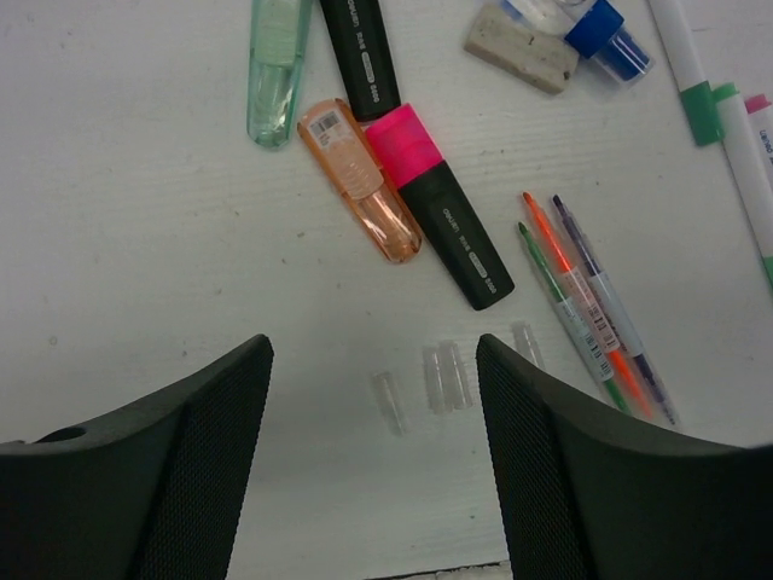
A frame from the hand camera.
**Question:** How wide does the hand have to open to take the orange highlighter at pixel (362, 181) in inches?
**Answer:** 0.9 inches

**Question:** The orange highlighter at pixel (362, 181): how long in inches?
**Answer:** 3.4 inches

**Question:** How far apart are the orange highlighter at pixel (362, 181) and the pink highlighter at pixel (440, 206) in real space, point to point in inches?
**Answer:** 1.5 inches

